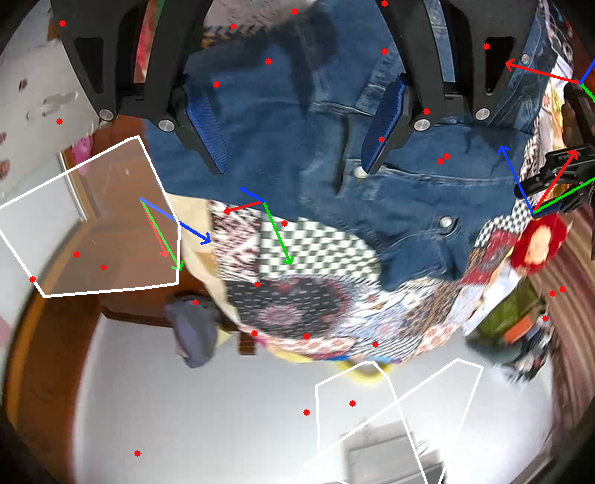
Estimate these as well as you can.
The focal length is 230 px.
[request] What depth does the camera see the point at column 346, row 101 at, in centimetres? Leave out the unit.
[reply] 21.4
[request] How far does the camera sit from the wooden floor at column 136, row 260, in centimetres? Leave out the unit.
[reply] 113.3
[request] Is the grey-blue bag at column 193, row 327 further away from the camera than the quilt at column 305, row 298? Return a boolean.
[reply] True
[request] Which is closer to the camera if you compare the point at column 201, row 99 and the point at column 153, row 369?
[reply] point at column 201, row 99
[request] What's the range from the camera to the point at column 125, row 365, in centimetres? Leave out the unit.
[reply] 115.8
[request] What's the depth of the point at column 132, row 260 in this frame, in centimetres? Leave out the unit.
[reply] 113.0
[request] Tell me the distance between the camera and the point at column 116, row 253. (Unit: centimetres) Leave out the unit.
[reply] 108.7
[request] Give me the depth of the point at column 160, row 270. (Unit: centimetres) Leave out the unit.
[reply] 119.6
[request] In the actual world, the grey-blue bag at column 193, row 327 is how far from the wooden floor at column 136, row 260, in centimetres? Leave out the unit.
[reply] 54.0
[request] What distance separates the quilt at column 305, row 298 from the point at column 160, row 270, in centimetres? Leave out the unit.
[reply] 112.7
